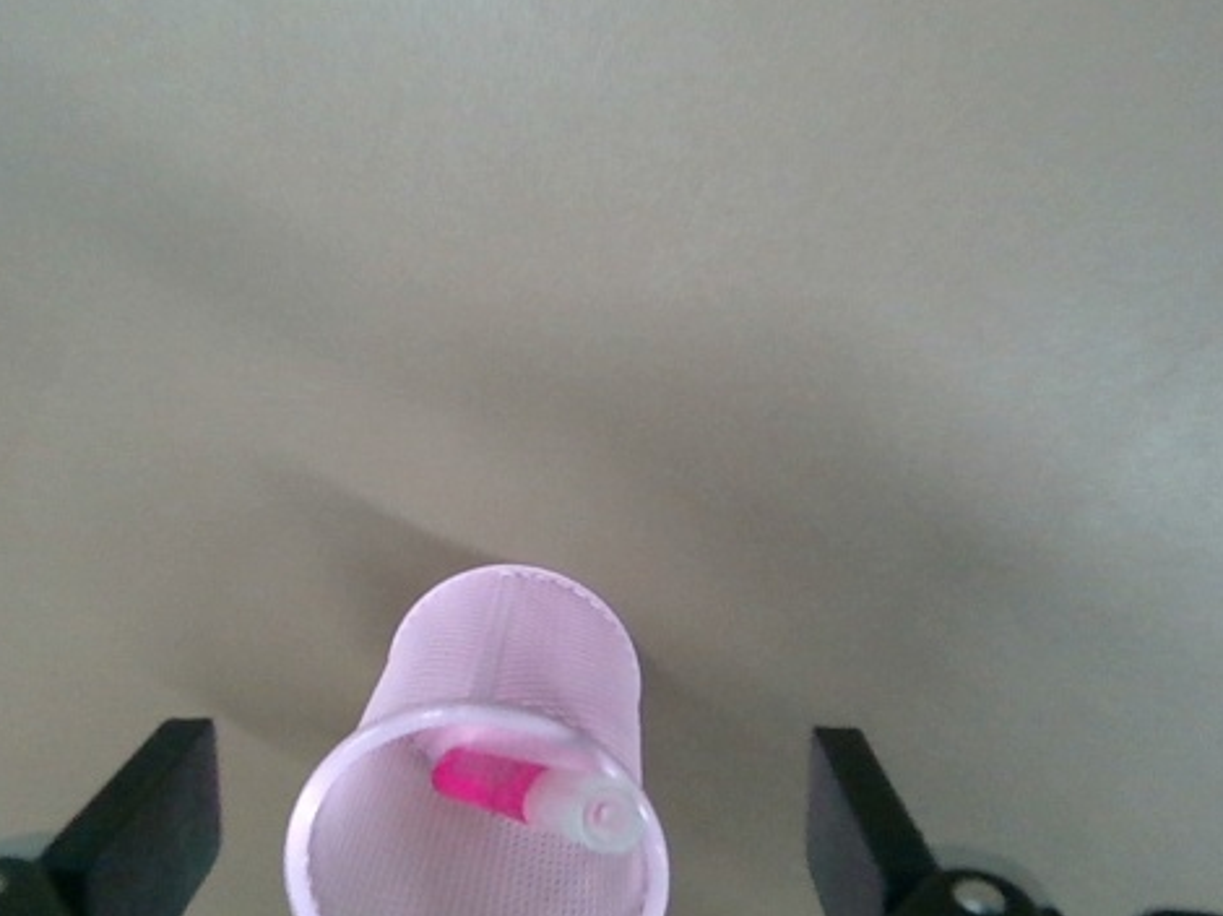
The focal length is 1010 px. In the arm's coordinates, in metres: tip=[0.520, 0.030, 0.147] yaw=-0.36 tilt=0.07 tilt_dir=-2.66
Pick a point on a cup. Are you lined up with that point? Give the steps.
Cup: at (519, 644)
Where the gripper would land: (567, 539)
Gap right in the image ~ -0.011 m
Gap up in the image ~ -0.015 m
Image right, in the arm's axes = (cos(yaw), sin(yaw)) = (cos(-0.36), sin(-0.36)) = (0.936, -0.352)
Image up, in the arm's axes = (-sin(yaw), cos(yaw)) = (0.352, 0.936)
Move = gap right * image right + gap up * image up = -0.011 * (0.936, -0.352) + (-0.015) * (0.352, 0.936) = (-0.016, -0.010) m
Goal = tip + move = (0.520, 0.030) + (-0.016, -0.010) = (0.504, 0.020) m
Length of the move = sqrt((-0.016)**2 + (-0.010)**2) = 0.019 m
Lined up (within 0.02 m)? 0.019 < 0.02, so yes
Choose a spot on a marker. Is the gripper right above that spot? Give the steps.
Marker: at (498, 776)
Where the gripper would land: (567, 539)
Gap right in the image ~ -0.021 m
Gap up in the image ~ -0.064 m
Image right, in the arm's axes = (cos(yaw), sin(yaw)) = (cos(-0.36), sin(-0.36)) = (0.936, -0.352)
Image up, in the arm's axes = (-sin(yaw), cos(yaw)) = (0.352, 0.936)
Move = gap right * image right + gap up * image up = -0.021 * (0.936, -0.352) + (-0.064) * (0.352, 0.936) = (-0.042, -0.053) m
Goal = tip + move = (0.520, 0.030) + (-0.042, -0.053) = (0.478, -0.023) m
Length of the move = sqrt((-0.042)**2 + (-0.053)**2) = 0.068 m
Lined up (within 0.02 m)? 0.068 >= 0.02, so no
